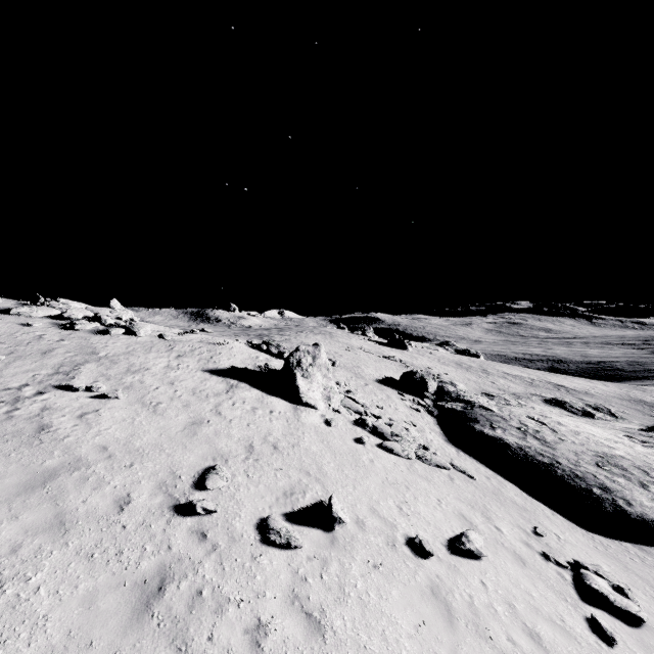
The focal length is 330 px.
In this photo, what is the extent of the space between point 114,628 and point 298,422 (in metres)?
9.43

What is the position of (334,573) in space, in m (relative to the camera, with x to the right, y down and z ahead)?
(0.17, 5.41, 7.17)

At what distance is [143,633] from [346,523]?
4.97m

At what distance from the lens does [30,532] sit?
6328mm

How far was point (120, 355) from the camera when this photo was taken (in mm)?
15914

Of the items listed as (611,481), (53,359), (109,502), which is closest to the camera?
(109,502)

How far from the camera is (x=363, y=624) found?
618 centimetres

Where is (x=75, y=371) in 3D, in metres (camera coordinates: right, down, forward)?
(-10.24, 1.81, 13.29)

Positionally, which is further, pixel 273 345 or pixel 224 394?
pixel 273 345

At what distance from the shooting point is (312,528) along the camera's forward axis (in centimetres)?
830

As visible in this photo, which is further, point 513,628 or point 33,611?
point 513,628

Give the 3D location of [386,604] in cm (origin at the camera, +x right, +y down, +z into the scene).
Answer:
(124, 574, 677)

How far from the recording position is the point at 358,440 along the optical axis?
14.5 m

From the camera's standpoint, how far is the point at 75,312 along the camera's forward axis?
61.6 feet

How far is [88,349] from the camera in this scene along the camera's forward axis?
1559 cm

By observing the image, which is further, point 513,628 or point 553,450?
point 553,450

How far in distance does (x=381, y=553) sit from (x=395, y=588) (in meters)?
0.97

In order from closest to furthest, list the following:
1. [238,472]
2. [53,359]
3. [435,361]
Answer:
[238,472], [53,359], [435,361]

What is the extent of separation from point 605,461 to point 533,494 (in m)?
5.54

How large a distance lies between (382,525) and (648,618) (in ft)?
23.3

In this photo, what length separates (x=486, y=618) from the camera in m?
7.15

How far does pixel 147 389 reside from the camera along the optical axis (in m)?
13.3

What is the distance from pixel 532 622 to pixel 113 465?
10.8 metres
